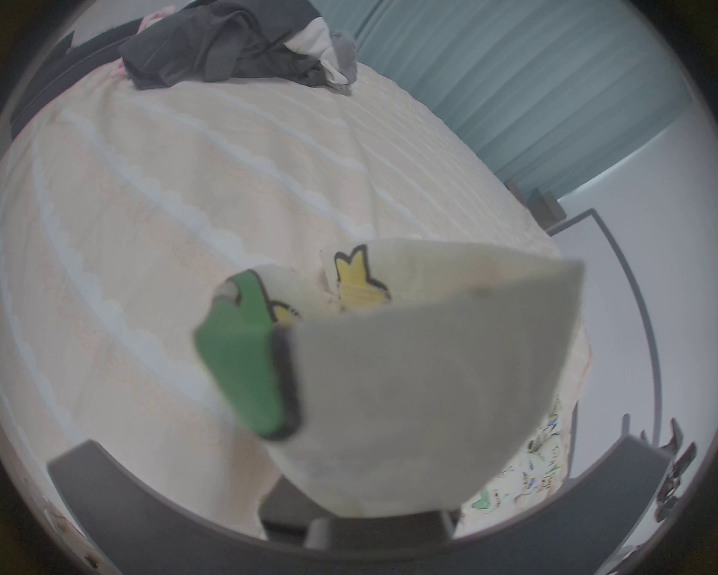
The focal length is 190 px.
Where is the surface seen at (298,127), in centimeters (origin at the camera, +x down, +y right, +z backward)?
(-18.6, -6.9, -18.0)

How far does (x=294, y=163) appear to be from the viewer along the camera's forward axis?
15.7cm

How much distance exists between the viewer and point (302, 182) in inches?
6.02

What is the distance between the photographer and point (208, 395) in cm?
7.6

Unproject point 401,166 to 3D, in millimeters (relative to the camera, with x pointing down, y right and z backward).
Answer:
(-183, 65, -258)

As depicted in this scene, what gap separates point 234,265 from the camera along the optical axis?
0.347 ft

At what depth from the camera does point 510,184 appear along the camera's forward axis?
43.49 inches

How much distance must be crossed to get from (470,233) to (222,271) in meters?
0.341

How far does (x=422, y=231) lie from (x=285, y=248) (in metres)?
0.156

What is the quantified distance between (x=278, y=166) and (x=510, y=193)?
124.4 centimetres

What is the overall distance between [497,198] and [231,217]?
0.807 metres

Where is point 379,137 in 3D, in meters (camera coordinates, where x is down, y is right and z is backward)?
(-0.246, 0.034, -0.267)

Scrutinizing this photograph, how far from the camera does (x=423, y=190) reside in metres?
0.260

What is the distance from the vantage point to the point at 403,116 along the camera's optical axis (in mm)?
404

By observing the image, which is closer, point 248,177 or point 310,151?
point 248,177

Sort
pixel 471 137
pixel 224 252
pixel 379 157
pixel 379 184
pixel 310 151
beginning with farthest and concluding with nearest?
pixel 471 137 > pixel 379 157 > pixel 379 184 > pixel 310 151 > pixel 224 252

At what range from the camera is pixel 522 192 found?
114.7cm

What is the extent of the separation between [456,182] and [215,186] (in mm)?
441

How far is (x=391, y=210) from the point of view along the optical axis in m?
0.197

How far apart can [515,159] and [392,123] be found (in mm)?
1316

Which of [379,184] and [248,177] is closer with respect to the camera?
[248,177]

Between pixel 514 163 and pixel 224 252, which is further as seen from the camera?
pixel 514 163

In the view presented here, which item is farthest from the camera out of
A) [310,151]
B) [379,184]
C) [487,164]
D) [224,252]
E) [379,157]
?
[487,164]
